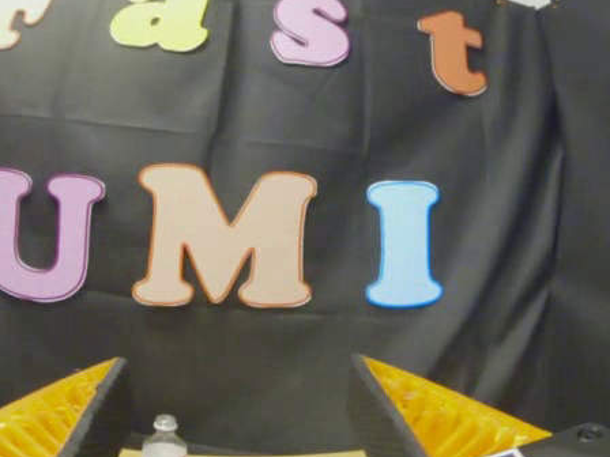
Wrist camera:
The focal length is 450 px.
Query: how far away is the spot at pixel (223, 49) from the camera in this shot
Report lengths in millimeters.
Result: 983
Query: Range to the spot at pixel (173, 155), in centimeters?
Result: 91.4
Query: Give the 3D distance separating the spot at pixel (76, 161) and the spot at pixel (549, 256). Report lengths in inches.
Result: 45.0
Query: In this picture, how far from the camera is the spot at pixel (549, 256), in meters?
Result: 0.999
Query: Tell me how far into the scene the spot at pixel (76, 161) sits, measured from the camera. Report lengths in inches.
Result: 34.1
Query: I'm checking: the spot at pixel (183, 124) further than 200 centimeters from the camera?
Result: No
